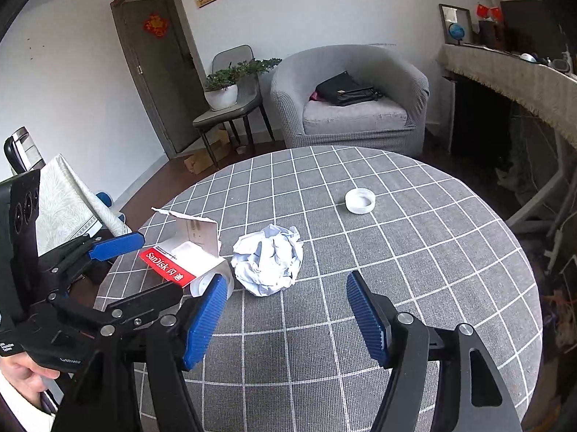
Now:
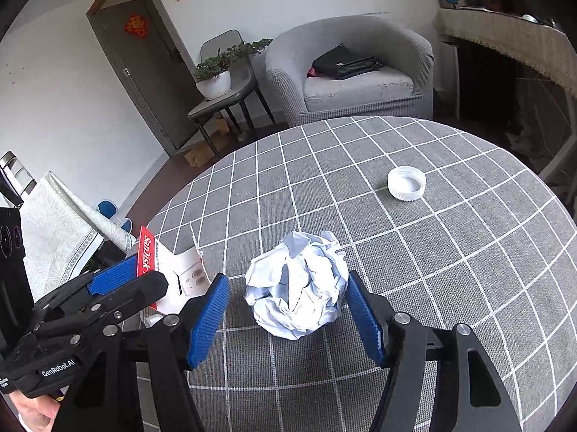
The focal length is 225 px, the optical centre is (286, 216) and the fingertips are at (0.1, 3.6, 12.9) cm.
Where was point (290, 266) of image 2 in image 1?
[263, 243]
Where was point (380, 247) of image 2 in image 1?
[330, 244]
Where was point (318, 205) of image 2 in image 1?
[292, 212]
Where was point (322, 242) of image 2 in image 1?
[288, 233]
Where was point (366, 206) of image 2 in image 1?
[326, 215]
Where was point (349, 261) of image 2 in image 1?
[306, 251]
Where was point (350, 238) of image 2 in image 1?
[310, 236]
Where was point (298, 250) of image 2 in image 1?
[271, 236]
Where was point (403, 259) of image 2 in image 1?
[345, 253]
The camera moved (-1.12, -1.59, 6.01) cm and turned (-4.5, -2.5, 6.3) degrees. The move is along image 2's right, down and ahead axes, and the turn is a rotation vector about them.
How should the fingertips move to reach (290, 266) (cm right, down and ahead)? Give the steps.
Match in image 1: (263, 243)
Lens distortion: small
Without the rotation = (263, 243) rotated by (4.5, 2.5, -6.3) degrees = (275, 227)
Parallax in y = 227 - 266 = -39 px
Pixels from centre = 227 - 216 = 11 px
Depth = (focal length * move down - pixels from centre * move ahead) / parallax = (225 * (-1.59) - 11 * 6.01) / (-39) = (-357.75 - 66.11) / (-39) = -423.86 / (-39) = 10.9 cm
Right of the camera = (x - centre x) * depth / focal length = (290 - 286) * 10.9 / 225 = 0.2 cm
Down from the camera = (y - centre y) * depth / focal length = (266 - 216) * 10.9 / 225 = 2.4 cm
Offset = (right, down, depth) - fingertips = (0.2, 2.4, 10.9) - (0.1, 3.6, 12.9) = (0.1, -1.2, -2.0) cm
Between the fingers? maybe
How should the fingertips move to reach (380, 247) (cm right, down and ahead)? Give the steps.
Match in image 1: (330, 244)
Lens distortion: too large to triangulate
Depth by eye ~ 13.5 cm
Right of the camera ~ 6.1 cm
Down from the camera ~ 2.0 cm
Offset = (right, down, depth) - fingertips = (6.1, 2.0, 13.5) - (0.1, 3.6, 12.9) = (6.0, -1.6, 0.6) cm
Between the fingers? no
